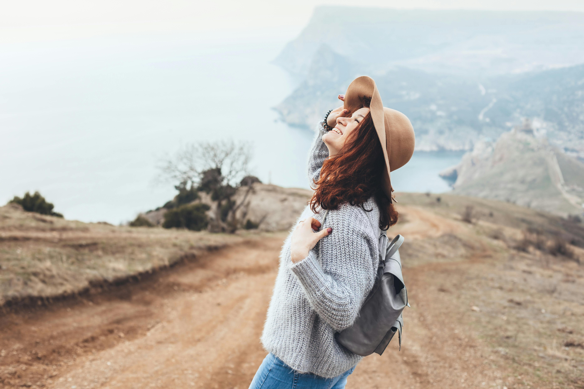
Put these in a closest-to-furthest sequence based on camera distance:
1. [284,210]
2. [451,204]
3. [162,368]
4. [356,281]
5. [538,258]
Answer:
[356,281] < [162,368] < [538,258] < [284,210] < [451,204]

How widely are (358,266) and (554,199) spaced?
8362 centimetres

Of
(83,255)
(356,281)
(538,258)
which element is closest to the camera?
(356,281)

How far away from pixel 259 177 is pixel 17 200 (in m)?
20.5

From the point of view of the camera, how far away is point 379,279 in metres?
1.89

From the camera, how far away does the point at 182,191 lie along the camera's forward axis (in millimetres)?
30656

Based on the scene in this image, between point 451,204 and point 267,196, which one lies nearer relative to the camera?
point 267,196

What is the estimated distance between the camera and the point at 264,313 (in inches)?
351

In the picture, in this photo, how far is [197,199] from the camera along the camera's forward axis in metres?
29.9

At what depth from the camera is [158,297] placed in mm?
9109

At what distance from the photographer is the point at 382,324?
5.80 ft

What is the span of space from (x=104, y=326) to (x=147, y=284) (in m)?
2.37

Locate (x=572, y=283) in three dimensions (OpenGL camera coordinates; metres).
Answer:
(11.19, -3.54, -13.45)

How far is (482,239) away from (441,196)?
66.3 ft

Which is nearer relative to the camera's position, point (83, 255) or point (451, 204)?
point (83, 255)

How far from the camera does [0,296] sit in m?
6.48

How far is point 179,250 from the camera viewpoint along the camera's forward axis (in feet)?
38.1

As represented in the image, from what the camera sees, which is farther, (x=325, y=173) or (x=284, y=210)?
(x=284, y=210)

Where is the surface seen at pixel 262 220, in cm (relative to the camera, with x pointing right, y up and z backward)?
(-222, -197, -2573)

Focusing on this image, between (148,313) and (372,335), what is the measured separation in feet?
25.6

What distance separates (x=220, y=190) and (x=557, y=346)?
57.4ft

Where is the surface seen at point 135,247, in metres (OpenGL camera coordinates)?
(-4.99, -1.69, -10.77)

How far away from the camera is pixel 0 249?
26.9ft
